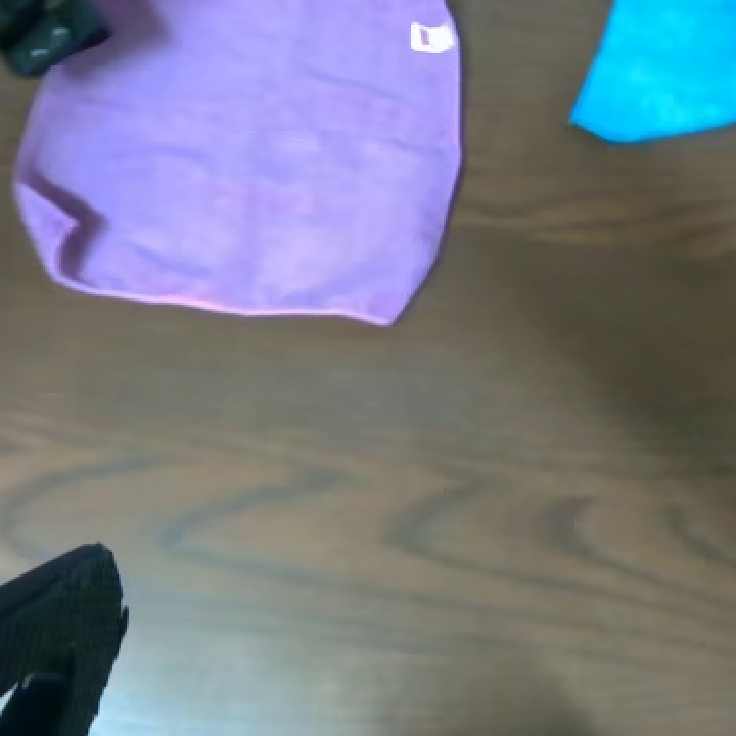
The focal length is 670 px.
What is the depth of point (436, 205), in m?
0.467
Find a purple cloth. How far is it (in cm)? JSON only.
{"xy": [242, 160], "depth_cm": 46.4}
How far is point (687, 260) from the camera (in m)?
0.476
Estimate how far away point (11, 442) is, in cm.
39.7
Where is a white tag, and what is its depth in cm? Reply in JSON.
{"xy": [432, 37], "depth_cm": 51.1}
